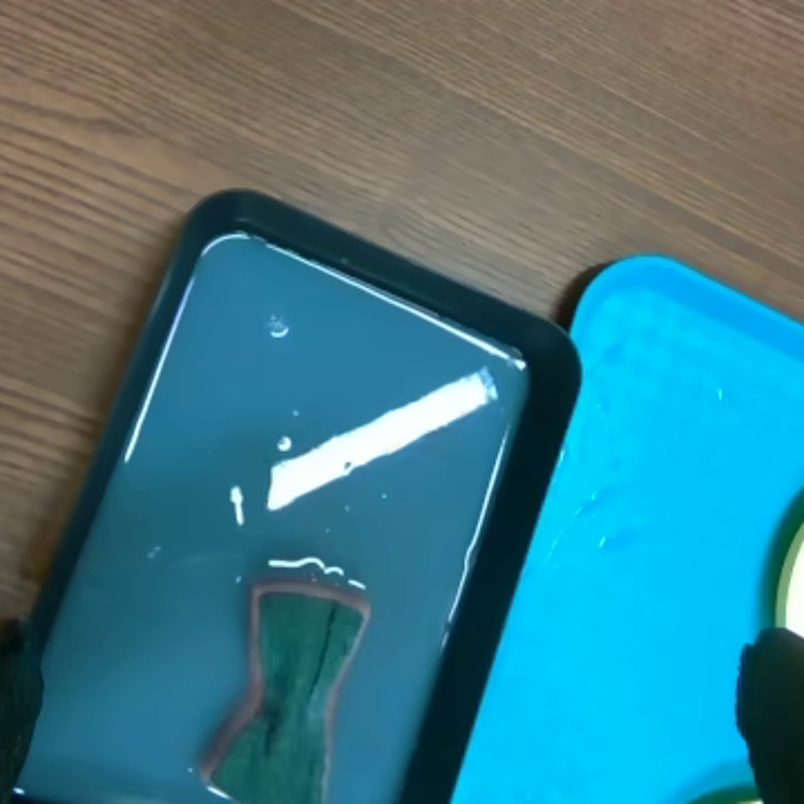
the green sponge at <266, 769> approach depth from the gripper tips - 14 cm
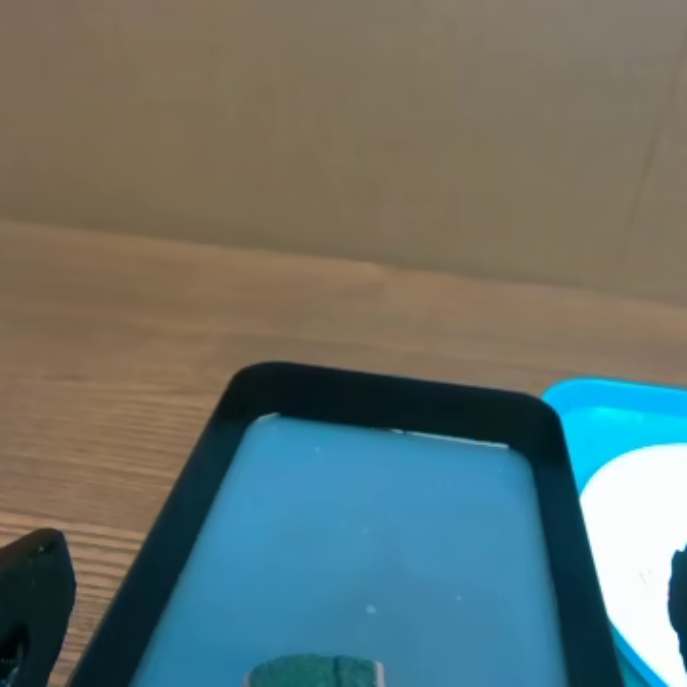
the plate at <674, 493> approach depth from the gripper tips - 20 cm
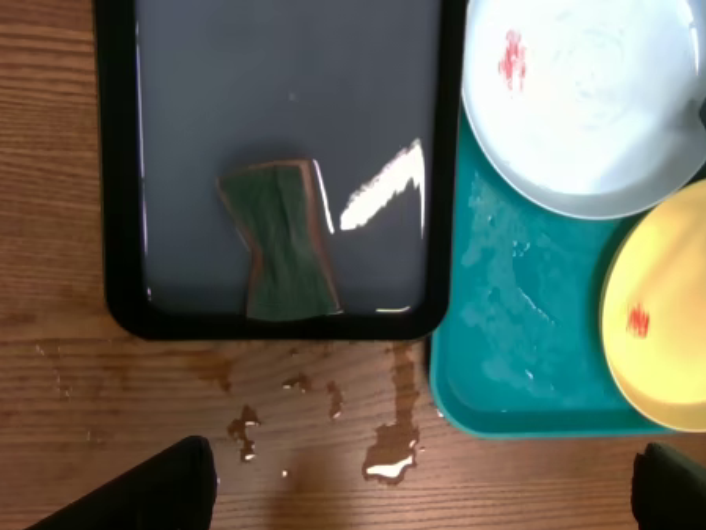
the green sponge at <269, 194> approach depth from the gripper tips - 21 cm
